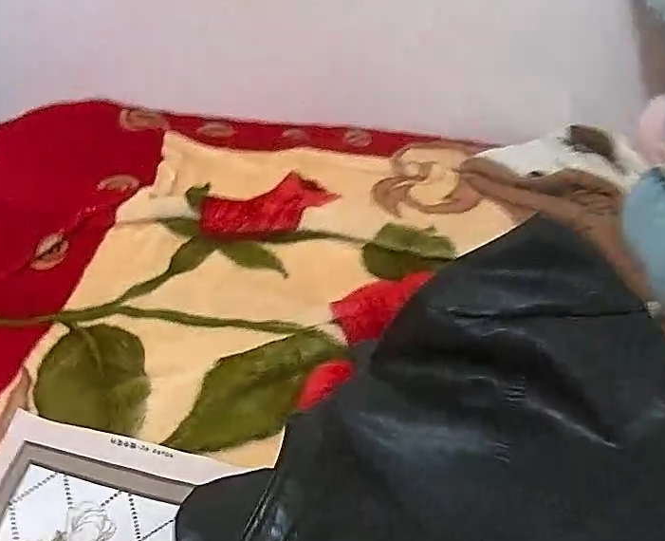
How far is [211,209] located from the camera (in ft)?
2.726

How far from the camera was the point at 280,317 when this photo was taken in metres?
0.682

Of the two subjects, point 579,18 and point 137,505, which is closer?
point 137,505

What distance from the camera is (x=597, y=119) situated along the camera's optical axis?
37.03 inches

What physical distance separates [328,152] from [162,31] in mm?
354

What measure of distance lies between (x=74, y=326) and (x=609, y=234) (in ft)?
2.469

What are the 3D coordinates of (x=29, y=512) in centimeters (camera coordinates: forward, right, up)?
(45.4, -28.1, -21.5)

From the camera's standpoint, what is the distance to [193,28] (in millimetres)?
916

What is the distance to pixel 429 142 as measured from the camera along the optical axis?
3.330 feet

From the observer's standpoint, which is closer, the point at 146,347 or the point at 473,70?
the point at 146,347

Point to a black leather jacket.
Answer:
(489, 441)

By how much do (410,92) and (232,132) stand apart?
312 millimetres

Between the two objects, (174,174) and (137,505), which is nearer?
(137,505)

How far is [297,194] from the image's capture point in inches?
34.55

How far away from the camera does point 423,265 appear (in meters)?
0.779

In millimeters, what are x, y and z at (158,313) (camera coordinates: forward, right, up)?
(668, -204, -48)

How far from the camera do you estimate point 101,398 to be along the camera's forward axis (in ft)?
1.865

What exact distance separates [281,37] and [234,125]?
0.189m
